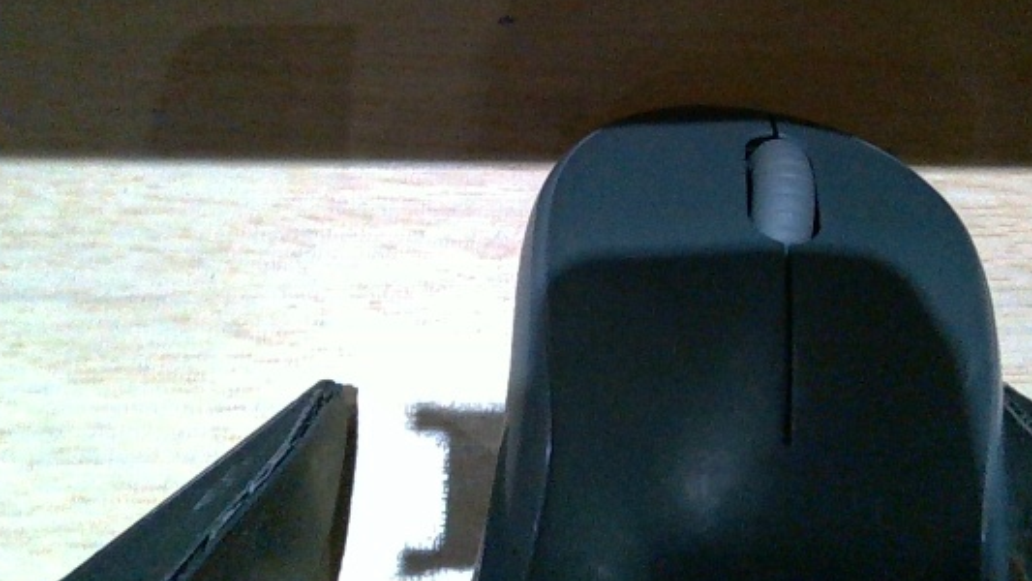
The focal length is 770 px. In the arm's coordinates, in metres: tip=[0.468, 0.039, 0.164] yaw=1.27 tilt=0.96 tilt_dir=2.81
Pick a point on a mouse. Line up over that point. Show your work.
Mouse: pixel (756, 427)
Spot straight below the gripper: (651, 414)
Gap right in the picture ≈ 0.009 m
Gap up in the picture ≈ -0.005 m
Picture right, in the arm's axes = (cos(yaw), sin(yaw)) = (cos(1.27), sin(1.27)) = (0.296, 0.955)
Picture up, in the arm's axes = (-sin(yaw), cos(yaw)) = (-0.955, 0.296)
Move = gap right × picture right + gap up × picture up = 0.009 × (0.296, 0.955) + (-0.005) × (-0.955, 0.296) = (0.007, 0.007) m
Target = tip + move = (0.468, 0.039) + (0.007, 0.007) = (0.475, 0.046) m
Distance to move = √(0.007² + 0.007²) = 0.010 m
Lined up before moving (within 0.02 m)? 0.010 < 0.02, so yes
